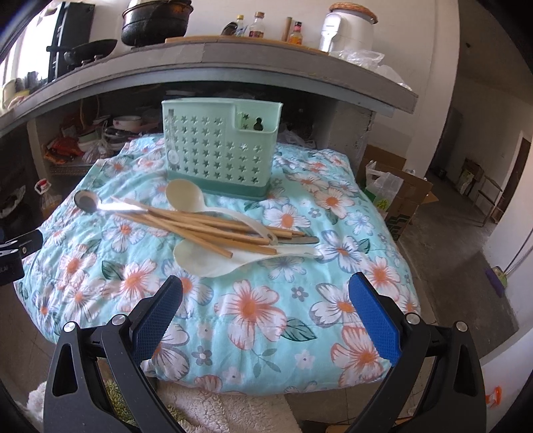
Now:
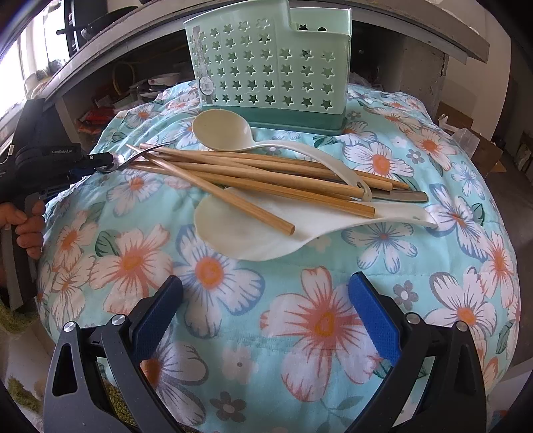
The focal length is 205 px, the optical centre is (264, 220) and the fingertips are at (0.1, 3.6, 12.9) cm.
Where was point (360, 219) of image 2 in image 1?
[268, 255]
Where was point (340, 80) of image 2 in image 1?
[265, 163]
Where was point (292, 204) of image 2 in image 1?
[230, 246]
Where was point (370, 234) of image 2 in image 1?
[275, 262]
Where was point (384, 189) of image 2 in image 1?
[287, 237]
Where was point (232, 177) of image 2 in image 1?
[193, 231]
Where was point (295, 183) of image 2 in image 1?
[230, 236]
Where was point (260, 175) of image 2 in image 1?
[209, 231]
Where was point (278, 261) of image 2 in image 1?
[221, 278]
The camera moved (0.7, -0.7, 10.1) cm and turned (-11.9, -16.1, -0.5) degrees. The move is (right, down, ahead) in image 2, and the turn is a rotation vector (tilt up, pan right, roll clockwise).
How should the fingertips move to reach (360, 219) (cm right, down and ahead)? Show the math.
In image 1: (268, 255)
Lens distortion: too large to triangulate
Estimated depth ≈ 11.5 cm
Right of the camera ≈ 5.8 cm
Down from the camera ≈ 0.0 cm
From the fingertips = (right, down, depth) - fingertips = (5.8, 0.0, 11.5) - (0.1, 3.6, 12.9) = (5.7, -3.6, -1.4) cm
If I closed now, would that point be between the fingertips? no
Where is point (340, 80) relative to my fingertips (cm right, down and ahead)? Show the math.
In image 1: (265, 163)
Lens distortion: too large to triangulate
Estimated depth ≈ 14.3 cm
Right of the camera ≈ 6.8 cm
Down from the camera ≈ -12.6 cm
From the fingertips = (right, down, depth) - fingertips = (6.8, -12.6, 14.3) - (0.1, 3.6, 12.9) = (6.7, -16.2, 1.4) cm
If I closed now, would that point be between the fingertips? no
